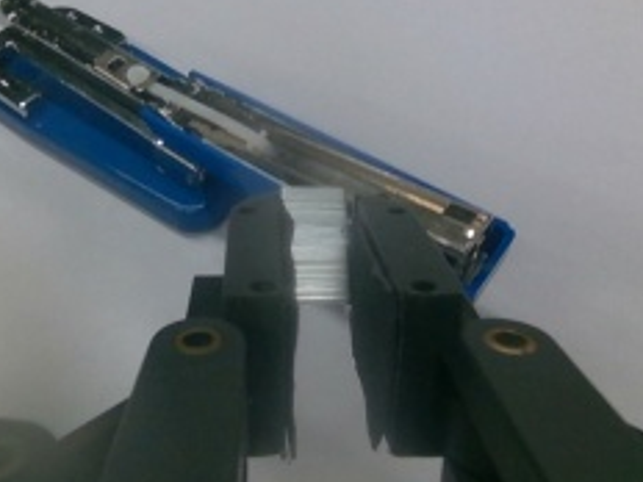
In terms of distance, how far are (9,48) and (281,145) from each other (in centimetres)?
12.8

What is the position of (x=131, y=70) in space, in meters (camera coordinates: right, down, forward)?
(-0.063, -0.057, 0.193)

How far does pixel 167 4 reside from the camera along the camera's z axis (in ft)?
0.887

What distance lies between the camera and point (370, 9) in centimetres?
26.4

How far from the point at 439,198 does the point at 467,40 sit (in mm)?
126

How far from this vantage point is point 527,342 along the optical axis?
0.072 metres

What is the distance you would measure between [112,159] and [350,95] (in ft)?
0.306

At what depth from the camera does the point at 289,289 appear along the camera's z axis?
0.078m

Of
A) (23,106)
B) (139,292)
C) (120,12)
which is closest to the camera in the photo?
(139,292)

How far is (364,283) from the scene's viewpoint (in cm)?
8.8

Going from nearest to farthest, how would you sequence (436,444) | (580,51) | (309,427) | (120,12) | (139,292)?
(436,444) → (309,427) → (139,292) → (580,51) → (120,12)

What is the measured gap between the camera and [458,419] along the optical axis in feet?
0.247

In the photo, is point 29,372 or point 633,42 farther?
point 633,42

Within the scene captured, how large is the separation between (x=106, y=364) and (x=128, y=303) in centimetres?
2.0

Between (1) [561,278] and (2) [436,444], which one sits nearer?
(2) [436,444]

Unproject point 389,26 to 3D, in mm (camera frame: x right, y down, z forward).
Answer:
(29, -92, 257)

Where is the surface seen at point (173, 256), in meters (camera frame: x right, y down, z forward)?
(-0.048, 0.005, 0.190)

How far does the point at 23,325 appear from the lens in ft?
0.578

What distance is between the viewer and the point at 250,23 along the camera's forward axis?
26.1 centimetres

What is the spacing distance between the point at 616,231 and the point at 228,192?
4.78 inches

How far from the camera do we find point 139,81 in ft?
0.629

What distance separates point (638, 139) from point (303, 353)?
0.141 meters
